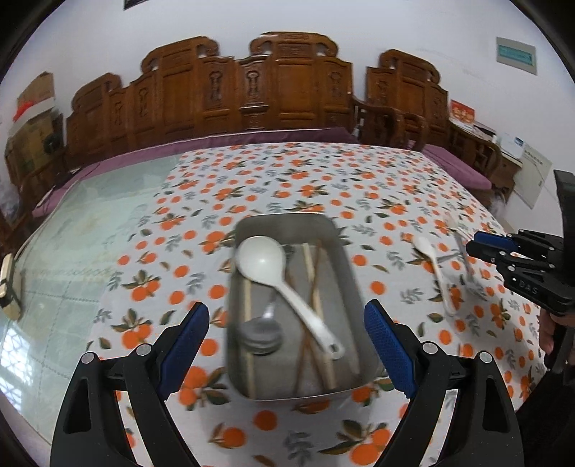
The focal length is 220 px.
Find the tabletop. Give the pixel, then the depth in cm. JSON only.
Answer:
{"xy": [288, 172], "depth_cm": 47.9}

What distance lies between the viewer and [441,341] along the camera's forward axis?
19.7 centimetres

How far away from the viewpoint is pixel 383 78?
1017 millimetres

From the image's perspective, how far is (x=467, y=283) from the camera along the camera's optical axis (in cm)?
25.5

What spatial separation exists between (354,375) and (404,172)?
0.542 m

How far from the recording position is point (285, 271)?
275 mm

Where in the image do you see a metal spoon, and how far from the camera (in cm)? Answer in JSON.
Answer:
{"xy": [261, 332], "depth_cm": 20.0}

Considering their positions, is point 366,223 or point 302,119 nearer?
point 366,223

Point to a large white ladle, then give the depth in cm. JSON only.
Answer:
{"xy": [284, 284], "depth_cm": 24.1}

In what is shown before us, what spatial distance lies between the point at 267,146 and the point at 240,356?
0.588 m

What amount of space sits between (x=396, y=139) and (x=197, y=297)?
863 mm

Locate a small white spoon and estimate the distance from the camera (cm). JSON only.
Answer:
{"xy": [433, 264], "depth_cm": 27.2}

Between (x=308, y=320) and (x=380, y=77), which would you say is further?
(x=380, y=77)

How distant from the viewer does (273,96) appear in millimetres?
1062

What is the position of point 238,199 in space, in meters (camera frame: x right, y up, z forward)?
(-0.089, 0.082, 0.397)

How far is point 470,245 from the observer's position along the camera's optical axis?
18.1 cm

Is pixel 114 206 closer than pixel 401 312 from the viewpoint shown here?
No

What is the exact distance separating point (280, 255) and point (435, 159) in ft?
3.550

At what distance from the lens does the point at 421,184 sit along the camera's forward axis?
47.8 centimetres

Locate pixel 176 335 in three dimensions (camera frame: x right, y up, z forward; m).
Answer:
(-0.048, -0.040, 0.082)

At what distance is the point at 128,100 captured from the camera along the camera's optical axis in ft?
3.012
